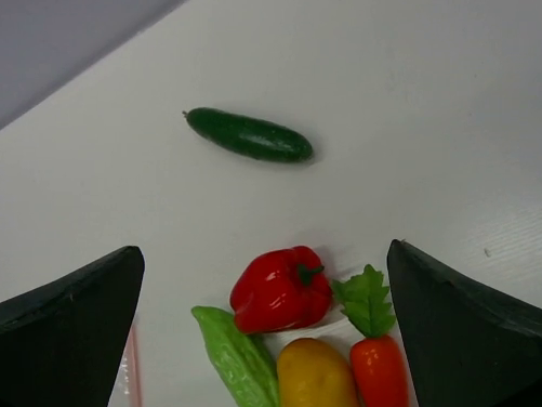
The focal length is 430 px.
1. distance camera the spot at pixel [374, 207]
A: 6 cm B: 41 cm C: 12 cm D: 22 cm
B: 41 cm
2. Of the spot at pixel [468, 239] and the spot at pixel [320, 113], is the latter farther from the camera?
A: Yes B: No
A: Yes
3. Taking the spot at pixel [1, 355] as the reference, how far behind it is the spot at pixel [195, 107] in depth?
A: 77 cm B: 47 cm C: 29 cm D: 18 cm
B: 47 cm
4. How far does the camera sit from the spot at pixel [160, 12]?
A: 29 cm B: 13 cm C: 133 cm D: 62 cm
D: 62 cm
5. Report the depth value at the spot at pixel [354, 315].
A: 20 cm B: 36 cm C: 7 cm D: 12 cm
B: 36 cm
6. The spot at pixel [320, 113] is how far from the spot at pixel [195, 107]?
A: 12 cm B: 39 cm C: 26 cm D: 18 cm
D: 18 cm
